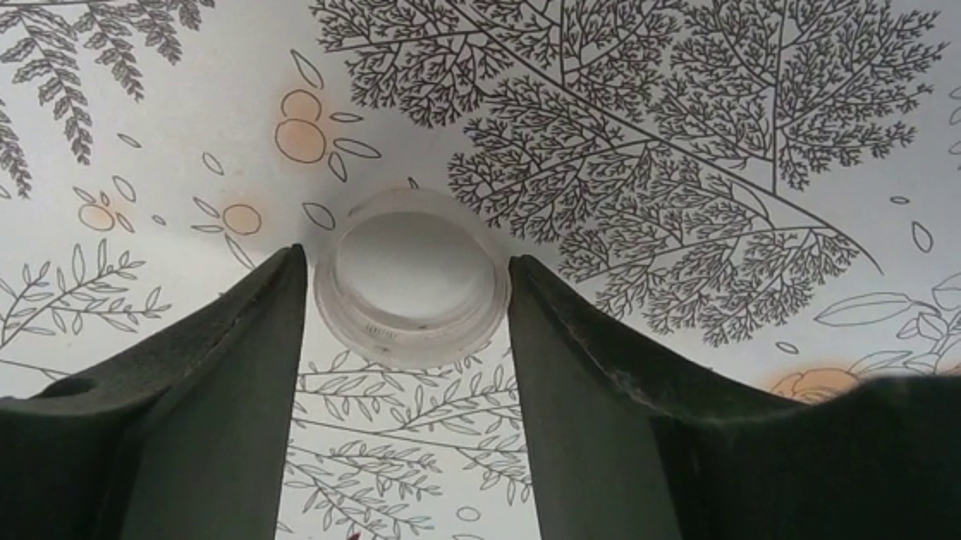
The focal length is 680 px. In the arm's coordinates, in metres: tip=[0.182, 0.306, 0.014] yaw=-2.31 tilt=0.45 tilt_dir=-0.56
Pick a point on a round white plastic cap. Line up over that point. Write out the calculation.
Round white plastic cap: pixel (411, 270)
Going straight down, the gripper lands at: (406, 263)
Error right in the image ~ 0.001 m
Error up in the image ~ -0.001 m
Image right, in the arm's axes = (cos(yaw), sin(yaw)) = (cos(-2.31), sin(-2.31)) = (-0.674, -0.739)
Image up, in the arm's axes = (-sin(yaw), cos(yaw)) = (0.739, -0.674)
Move = error right * image right + error up * image up = 0.001 * (-0.674, -0.739) + (-0.001) * (0.739, -0.674) = (-0.001, 0.000) m
Goal = tip + move = (0.182, 0.306) + (-0.001, 0.000) = (0.181, 0.306) m
Length of the move = sqrt((-0.001)**2 + 0.000**2) = 0.001 m
Already lined up (within 0.02 m)? 0.001 < 0.02, so yes
